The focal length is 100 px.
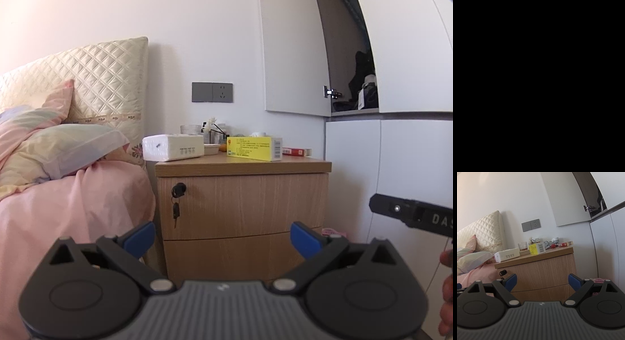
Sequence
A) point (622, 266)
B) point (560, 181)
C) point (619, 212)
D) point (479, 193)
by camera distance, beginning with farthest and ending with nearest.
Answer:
point (479, 193) → point (560, 181) → point (622, 266) → point (619, 212)

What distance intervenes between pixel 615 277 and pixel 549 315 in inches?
29.19

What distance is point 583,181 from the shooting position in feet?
2.348

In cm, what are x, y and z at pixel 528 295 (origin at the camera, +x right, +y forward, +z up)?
(-6.7, 47.9, -20.9)

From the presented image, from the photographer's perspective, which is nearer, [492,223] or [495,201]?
[492,223]

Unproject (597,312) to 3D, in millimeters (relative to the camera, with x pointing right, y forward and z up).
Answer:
(33, 42, -34)

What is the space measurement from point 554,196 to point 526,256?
0.699m

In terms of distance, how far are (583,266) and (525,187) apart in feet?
3.339

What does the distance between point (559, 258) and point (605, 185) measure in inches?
20.72

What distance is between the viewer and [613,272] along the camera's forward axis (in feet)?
1.836

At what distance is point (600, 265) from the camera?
78.4cm

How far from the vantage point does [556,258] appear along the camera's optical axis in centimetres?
43.1

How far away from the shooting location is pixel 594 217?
703 millimetres

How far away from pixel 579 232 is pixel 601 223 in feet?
0.870

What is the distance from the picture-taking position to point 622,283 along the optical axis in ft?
1.470

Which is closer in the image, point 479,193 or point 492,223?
point 492,223

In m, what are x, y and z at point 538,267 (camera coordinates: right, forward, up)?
(-0.009, 0.449, -0.052)

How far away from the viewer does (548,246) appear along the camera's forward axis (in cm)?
74.0

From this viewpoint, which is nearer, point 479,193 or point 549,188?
point 549,188

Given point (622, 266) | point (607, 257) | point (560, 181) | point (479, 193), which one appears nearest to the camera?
point (622, 266)

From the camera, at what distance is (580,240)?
0.851m

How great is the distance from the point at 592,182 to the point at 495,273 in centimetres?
126.3

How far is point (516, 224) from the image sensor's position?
893 millimetres
